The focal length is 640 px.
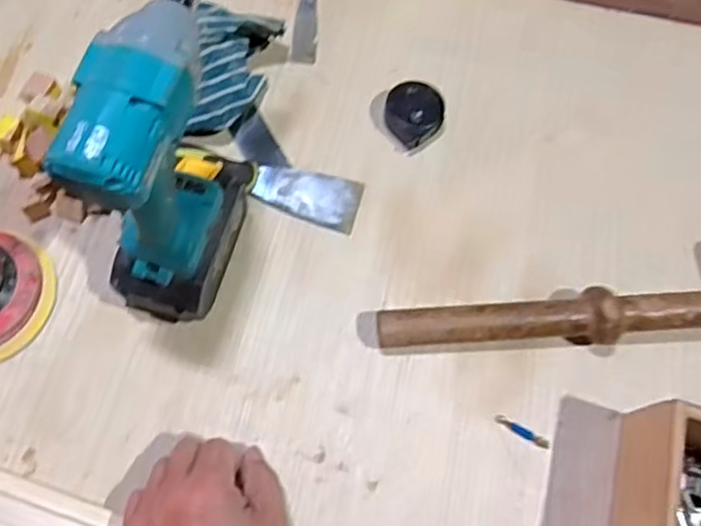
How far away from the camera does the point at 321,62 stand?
0.63m

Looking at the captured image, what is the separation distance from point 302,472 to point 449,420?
120mm

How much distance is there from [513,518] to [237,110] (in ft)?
1.31

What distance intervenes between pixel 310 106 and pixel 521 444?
1.130 ft

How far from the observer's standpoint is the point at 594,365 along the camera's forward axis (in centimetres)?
55.7

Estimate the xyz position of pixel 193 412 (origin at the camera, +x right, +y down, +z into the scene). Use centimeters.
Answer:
(-12.5, 11.5, 52.1)

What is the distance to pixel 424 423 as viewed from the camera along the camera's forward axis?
53.4 cm

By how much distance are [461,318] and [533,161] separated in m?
0.18

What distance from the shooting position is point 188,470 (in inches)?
17.54

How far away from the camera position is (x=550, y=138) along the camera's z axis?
619 millimetres

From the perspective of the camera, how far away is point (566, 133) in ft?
2.04

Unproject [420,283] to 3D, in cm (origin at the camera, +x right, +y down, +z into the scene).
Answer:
(5.8, 1.5, 56.8)

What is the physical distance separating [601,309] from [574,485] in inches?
5.18

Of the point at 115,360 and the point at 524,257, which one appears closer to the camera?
the point at 115,360

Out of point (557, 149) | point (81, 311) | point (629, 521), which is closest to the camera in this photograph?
point (629, 521)

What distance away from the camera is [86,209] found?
0.56 metres

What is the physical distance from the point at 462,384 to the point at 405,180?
0.603 ft

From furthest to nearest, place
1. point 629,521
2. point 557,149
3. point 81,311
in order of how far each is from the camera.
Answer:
1. point 557,149
2. point 81,311
3. point 629,521

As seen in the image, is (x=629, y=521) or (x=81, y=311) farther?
(x=81, y=311)

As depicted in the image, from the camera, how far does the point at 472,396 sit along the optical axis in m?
0.54

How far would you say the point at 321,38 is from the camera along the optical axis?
639 mm

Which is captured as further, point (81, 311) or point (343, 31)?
point (343, 31)

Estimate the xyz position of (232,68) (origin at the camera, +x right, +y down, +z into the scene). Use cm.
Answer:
(-11.0, -18.1, 57.4)
